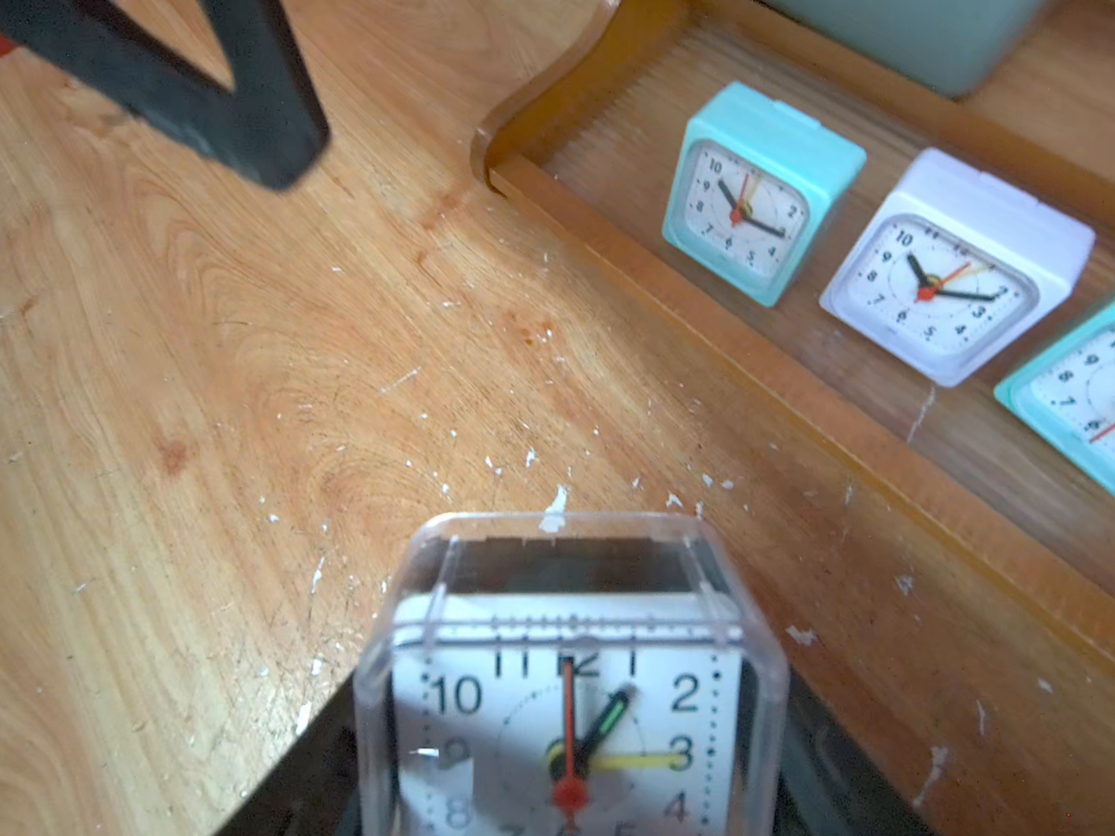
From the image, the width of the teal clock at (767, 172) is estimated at 0.060 m.
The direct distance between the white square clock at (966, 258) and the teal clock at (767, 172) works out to 0.071 m.
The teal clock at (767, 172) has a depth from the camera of 0.191 m.
